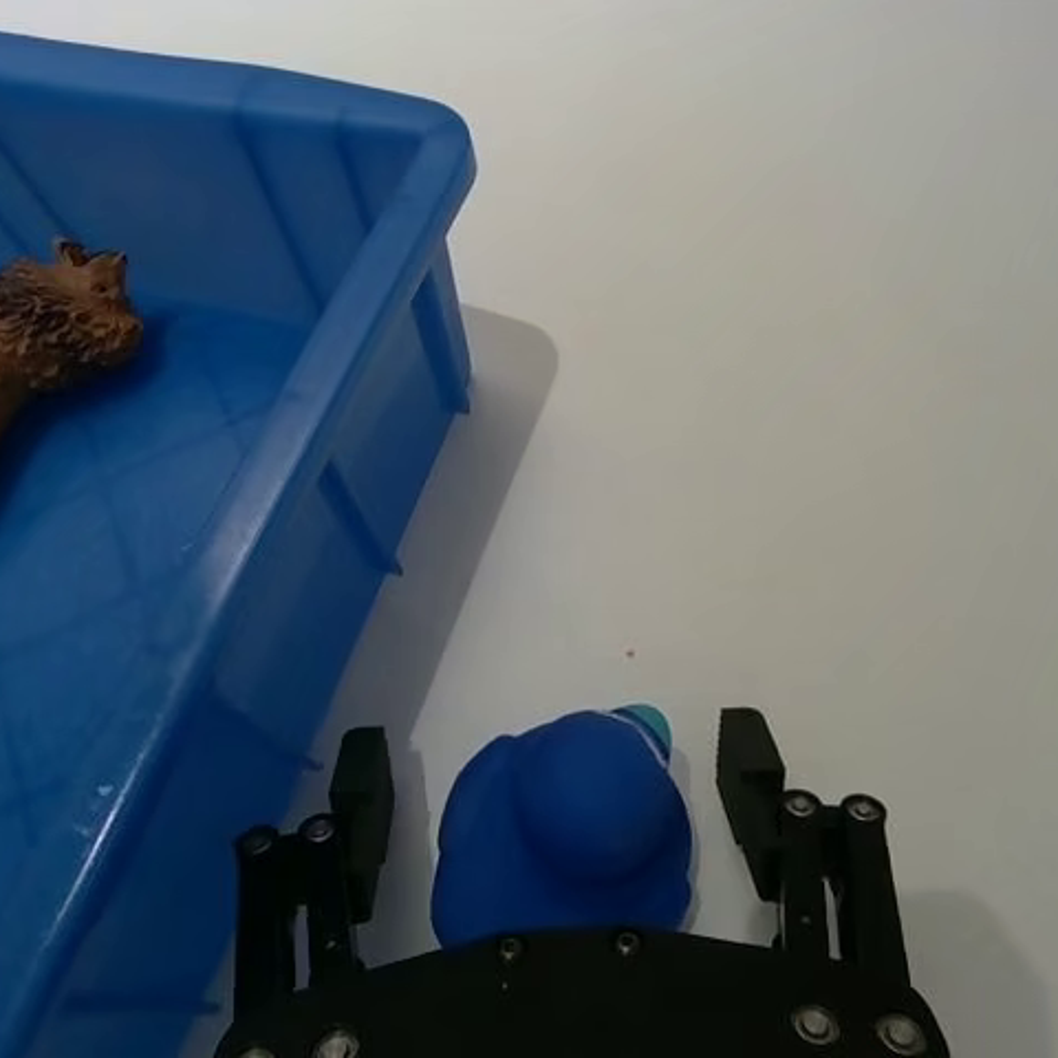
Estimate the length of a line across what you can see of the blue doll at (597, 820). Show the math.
True size: about 4.5 cm
Edge pixels: (438, 833), (689, 814)
Size in pixels = sqrt((689 - 438)^2 + (833 - 814)^2) = 252 px
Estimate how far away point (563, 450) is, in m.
0.217
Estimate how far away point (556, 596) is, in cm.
19.9
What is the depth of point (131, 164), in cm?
20.0
